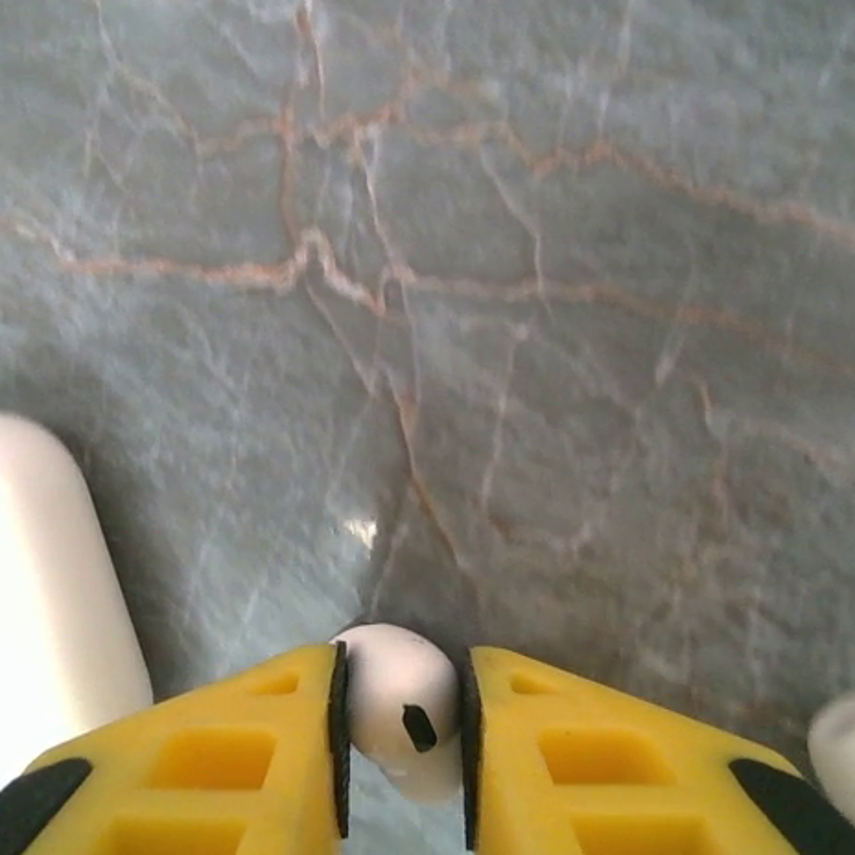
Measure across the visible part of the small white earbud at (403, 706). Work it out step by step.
Actual size ≈ 2.4 cm
Edge pixels: (388, 625), (422, 801)
Size in pixels = √((422 - 388)² + (801 - 625)²) = 179 px
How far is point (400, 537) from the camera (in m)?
0.095
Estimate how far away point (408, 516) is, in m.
0.094
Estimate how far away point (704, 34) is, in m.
0.074
